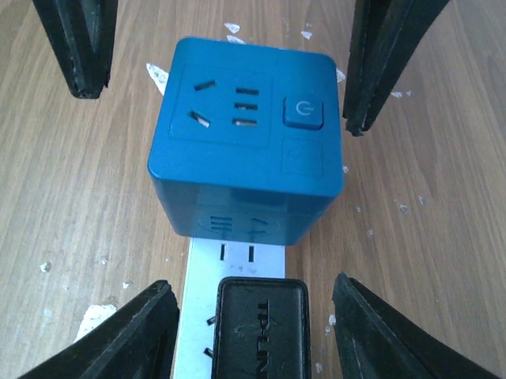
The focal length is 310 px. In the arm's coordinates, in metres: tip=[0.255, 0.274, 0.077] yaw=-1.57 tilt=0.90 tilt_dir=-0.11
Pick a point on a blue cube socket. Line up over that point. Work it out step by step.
Blue cube socket: pixel (245, 163)
Going straight down, the gripper lands at: (255, 296)
Gap right in the image ≈ -0.005 m
Gap up in the image ≈ 0.036 m
Image right, in the arm's axes = (cos(yaw), sin(yaw)) = (cos(-1.57), sin(-1.57)) = (0.001, -1.000)
Image up, in the arm's axes = (-sin(yaw), cos(yaw)) = (1.000, 0.001)
Move = gap right × image right + gap up × image up = -0.005 × (0.001, -1.000) + 0.036 × (1.000, 0.001) = (0.036, 0.005) m
Target = tip + move = (0.255, 0.274) + (0.036, 0.005) = (0.291, 0.279) m
Length of the move = √(0.036² + 0.005²) = 0.036 m
Lined up before the move (within 0.02 m)? 0.036 ≥ 0.02, so no
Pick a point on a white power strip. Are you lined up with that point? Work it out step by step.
White power strip: pixel (215, 260)
Going straight down, the gripper lands at: (255, 296)
Gap right in the image ≈ -0.013 m
Gap up in the image ≈ 0.020 m
Image right, in the arm's axes = (cos(yaw), sin(yaw)) = (cos(-1.57), sin(-1.57)) = (0.001, -1.000)
Image up, in the arm's axes = (-sin(yaw), cos(yaw)) = (1.000, 0.001)
Move = gap right × image right + gap up × image up = -0.013 × (0.001, -1.000) + 0.020 × (1.000, 0.001) = (0.020, 0.013) m
Target = tip + move = (0.255, 0.274) + (0.020, 0.013) = (0.275, 0.287) m
Length of the move = √(0.020² + 0.013²) = 0.024 m
Lined up (within 0.02 m)? 0.024 ≥ 0.02, so no
